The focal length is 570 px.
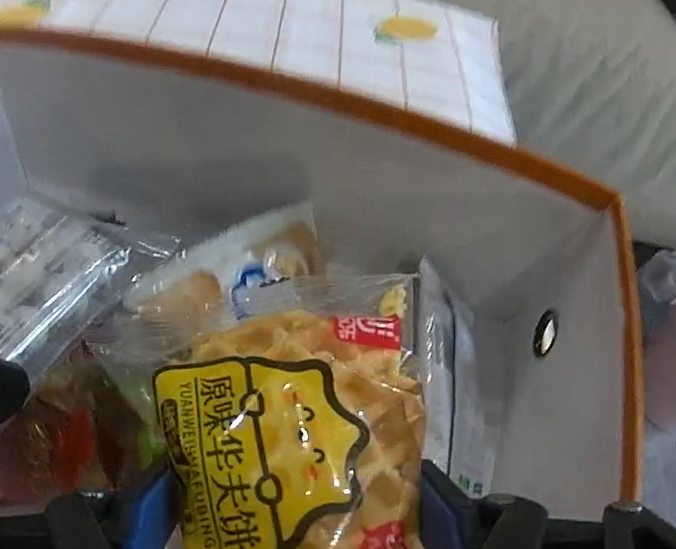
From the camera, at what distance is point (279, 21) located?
433 millimetres

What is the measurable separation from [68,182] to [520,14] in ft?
1.57

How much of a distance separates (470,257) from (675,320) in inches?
21.63

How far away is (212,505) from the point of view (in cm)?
11.1

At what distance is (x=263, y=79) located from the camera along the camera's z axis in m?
0.22

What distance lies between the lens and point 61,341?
0.17m

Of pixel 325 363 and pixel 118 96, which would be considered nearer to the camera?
pixel 325 363

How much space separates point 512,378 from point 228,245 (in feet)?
0.50

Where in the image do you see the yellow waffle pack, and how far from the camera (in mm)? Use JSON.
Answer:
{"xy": [300, 423], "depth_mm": 119}

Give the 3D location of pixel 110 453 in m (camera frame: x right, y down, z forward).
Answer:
(-0.084, 0.066, 0.196)

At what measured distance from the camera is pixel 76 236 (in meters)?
0.18

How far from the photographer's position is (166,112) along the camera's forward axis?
23.9 centimetres

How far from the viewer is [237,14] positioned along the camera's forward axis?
43.1 cm

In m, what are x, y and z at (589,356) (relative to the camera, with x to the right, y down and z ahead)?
(0.099, 0.030, 0.210)

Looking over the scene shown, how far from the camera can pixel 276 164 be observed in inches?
9.95

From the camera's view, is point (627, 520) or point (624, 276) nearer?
point (627, 520)

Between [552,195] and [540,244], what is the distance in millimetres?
31

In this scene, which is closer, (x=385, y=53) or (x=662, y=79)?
(x=385, y=53)
